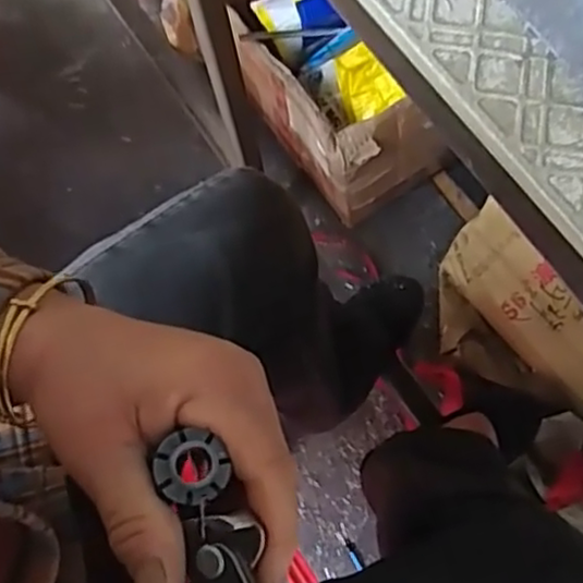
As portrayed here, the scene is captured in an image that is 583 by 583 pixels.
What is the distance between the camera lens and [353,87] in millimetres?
964

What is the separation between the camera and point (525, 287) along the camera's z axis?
0.870 metres

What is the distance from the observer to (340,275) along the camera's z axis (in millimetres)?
1083

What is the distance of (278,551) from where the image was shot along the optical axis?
22.1 centimetres

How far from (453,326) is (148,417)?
0.843 meters

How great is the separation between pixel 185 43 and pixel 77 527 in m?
0.904

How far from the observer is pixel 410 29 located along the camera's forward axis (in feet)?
0.993

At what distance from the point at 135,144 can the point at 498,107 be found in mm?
975

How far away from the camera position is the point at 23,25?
4.130 ft

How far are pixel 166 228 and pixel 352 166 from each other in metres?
0.495

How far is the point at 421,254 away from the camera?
112.0cm

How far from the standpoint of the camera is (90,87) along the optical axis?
3.972 feet

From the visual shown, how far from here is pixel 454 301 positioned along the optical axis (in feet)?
3.457

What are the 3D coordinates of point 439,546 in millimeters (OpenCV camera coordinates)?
(97, 165, 436)

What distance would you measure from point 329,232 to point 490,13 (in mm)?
805

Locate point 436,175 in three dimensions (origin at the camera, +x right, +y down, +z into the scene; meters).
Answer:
(0.231, -0.176, 1.110)

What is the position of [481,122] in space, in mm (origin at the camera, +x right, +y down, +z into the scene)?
(78, -67, 287)
